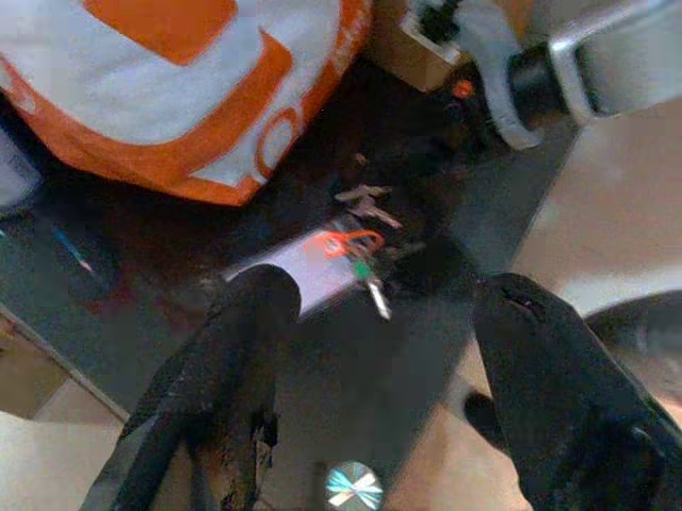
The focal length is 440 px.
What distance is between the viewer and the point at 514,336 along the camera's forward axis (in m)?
0.082

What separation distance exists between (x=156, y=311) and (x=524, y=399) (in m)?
0.286

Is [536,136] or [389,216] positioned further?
[389,216]

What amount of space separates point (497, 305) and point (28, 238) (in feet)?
1.209

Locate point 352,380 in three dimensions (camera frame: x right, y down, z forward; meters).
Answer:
(0.006, 0.083, 0.293)

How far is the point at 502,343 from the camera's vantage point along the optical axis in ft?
0.287

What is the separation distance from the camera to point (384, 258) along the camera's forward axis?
0.332 m

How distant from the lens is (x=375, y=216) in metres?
0.351

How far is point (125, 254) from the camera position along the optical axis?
0.329 metres

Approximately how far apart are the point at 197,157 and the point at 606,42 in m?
0.247

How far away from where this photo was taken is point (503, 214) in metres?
0.361

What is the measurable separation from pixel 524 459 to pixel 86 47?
26.1 cm

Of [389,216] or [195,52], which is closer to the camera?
[195,52]

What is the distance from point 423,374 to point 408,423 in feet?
0.112

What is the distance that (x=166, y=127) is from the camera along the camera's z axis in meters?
0.270

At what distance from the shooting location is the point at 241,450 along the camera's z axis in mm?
68

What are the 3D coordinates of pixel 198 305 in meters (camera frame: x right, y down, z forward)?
(-0.104, 0.035, 0.312)

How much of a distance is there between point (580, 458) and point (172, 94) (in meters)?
0.266

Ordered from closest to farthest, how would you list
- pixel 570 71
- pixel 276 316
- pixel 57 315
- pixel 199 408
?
1. pixel 199 408
2. pixel 276 316
3. pixel 570 71
4. pixel 57 315

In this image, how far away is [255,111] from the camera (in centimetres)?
30.0

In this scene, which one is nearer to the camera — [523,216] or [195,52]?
[195,52]

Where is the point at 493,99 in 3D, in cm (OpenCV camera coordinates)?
(8.5, -8.9, 24.4)

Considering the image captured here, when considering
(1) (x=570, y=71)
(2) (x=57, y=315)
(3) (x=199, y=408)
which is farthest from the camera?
(2) (x=57, y=315)
